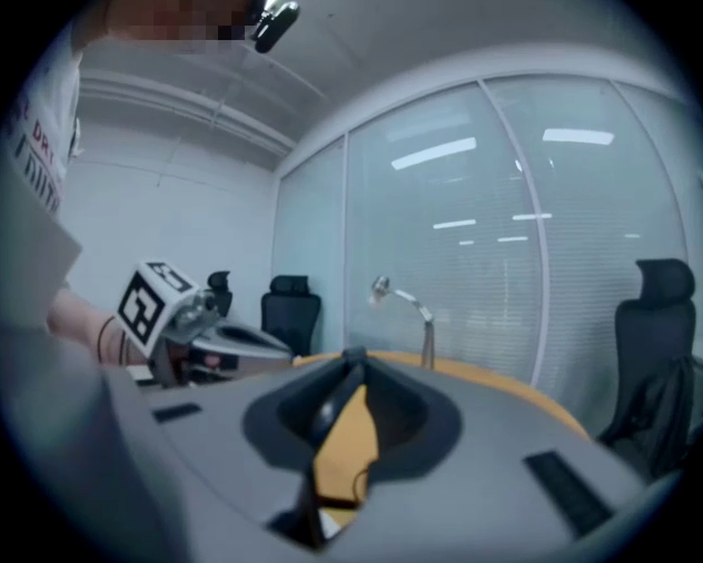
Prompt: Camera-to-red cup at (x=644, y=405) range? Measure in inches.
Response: not in this picture

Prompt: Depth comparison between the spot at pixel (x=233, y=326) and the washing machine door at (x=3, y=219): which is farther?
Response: not visible

Prompt: Where in the image do you see a lamp, and how far from the camera (in inches)?
Response: (x=428, y=342), 16.8 in

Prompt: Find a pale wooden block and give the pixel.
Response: no pale wooden block in this image

